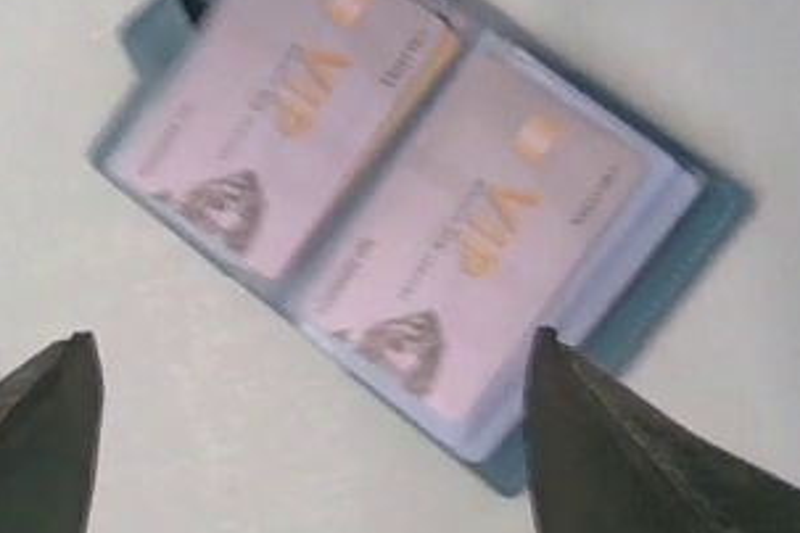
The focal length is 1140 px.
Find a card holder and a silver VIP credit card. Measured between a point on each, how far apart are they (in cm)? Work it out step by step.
Card holder: at (611, 291), depth ~ 29.5 cm
Silver VIP credit card: at (315, 64), depth ~ 31.3 cm
Offset in the image plane ~ 9.8 cm
Depth offset = 31.3 - 29.5 = 1.8 cm
Distance = sqrt(offset in the image plane**2 + depth offset**2) = sqrt(9.8**2 + 1.8**2) = 10.0 cm
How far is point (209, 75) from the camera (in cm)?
31.8
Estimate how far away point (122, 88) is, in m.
0.342
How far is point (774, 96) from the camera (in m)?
0.296
